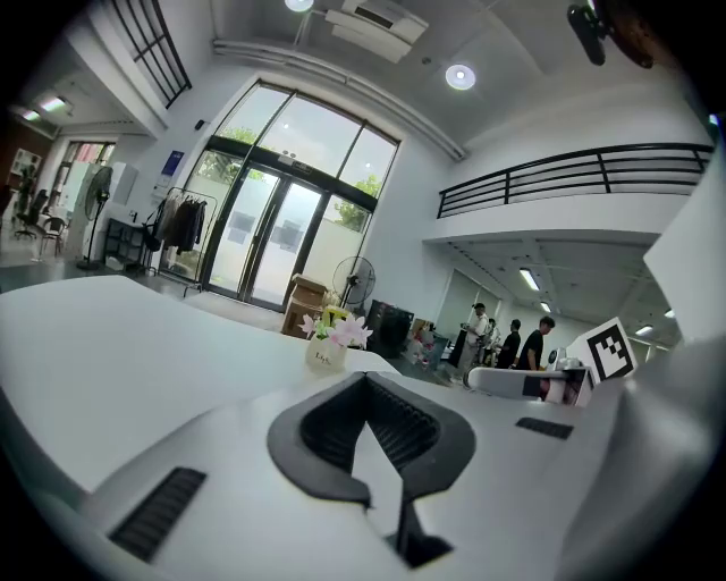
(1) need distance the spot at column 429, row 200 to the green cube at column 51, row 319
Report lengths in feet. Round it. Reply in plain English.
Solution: I'd need a view that shows the green cube, and this one doesn't.
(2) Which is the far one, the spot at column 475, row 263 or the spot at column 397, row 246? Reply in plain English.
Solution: The spot at column 475, row 263.
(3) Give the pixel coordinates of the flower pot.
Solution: column 327, row 346
